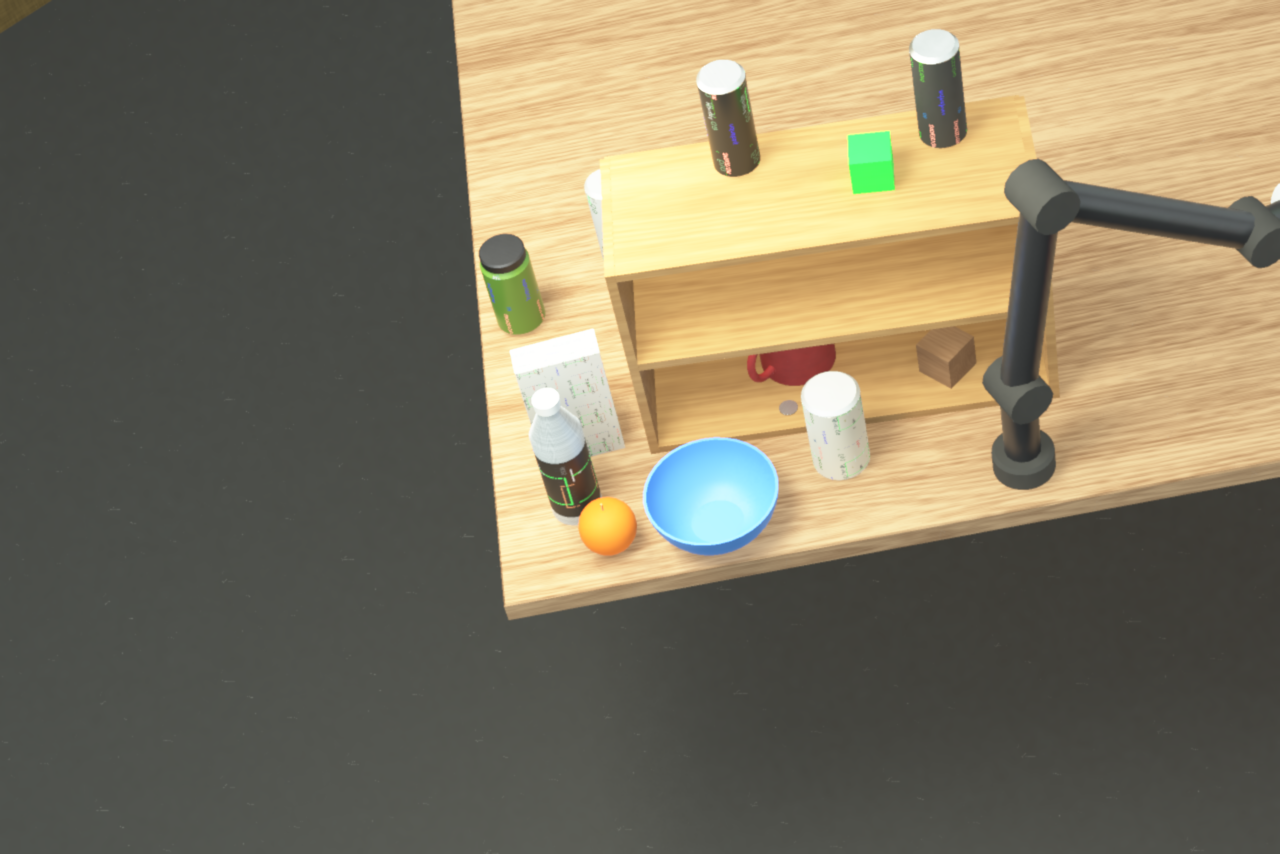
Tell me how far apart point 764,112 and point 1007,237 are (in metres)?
0.54

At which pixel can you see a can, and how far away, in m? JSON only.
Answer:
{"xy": [938, 88], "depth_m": 2.745}

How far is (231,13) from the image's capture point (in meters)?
4.95

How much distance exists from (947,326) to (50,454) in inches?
76.97

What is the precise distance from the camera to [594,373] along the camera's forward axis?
9.574ft

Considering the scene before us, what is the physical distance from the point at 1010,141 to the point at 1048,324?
212mm

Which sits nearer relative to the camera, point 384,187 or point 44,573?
point 44,573

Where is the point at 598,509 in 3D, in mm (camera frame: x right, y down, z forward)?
(-47, 93, 2893)

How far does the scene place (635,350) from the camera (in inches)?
113.77

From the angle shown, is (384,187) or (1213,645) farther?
(384,187)

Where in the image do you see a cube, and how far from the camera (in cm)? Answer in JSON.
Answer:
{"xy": [871, 162], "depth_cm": 275.9}

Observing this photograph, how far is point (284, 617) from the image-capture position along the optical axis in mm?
3988

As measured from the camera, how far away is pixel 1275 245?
2728 millimetres

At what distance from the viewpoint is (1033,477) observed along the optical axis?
286.6cm

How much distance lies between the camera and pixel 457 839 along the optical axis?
3.68 metres

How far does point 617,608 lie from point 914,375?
1010mm

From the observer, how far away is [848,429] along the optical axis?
2871mm

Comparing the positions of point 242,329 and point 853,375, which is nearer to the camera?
point 853,375

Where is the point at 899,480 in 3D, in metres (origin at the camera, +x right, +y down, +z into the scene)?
(0.295, 0.061, 2.925)
